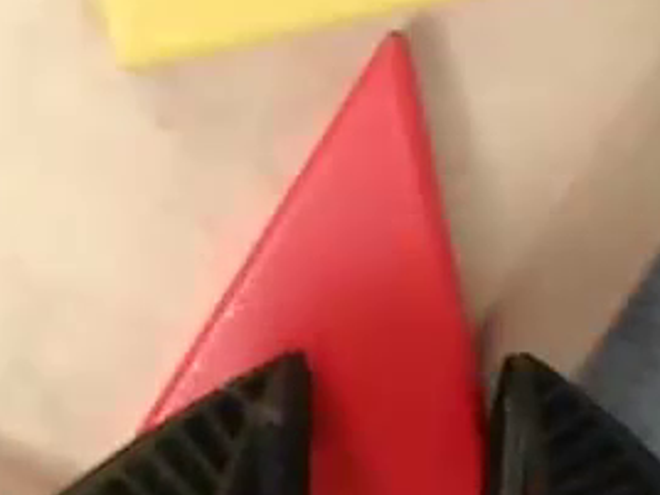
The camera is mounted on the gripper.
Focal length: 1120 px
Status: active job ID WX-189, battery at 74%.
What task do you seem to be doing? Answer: Grasping a red triangular piece
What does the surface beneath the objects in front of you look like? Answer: It is a plain, light beige or tan surface.
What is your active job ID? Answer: WX-189
Estimate how far from the lens the red triangle @ <392, 242> is. Answer: 11.7 cm, roughly.
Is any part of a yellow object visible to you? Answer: Yes, part of a yellow object is visible at the top of the view.
Let me know the depth of the spot at <242, 161>. Answer: Depth: 12.4 cm.
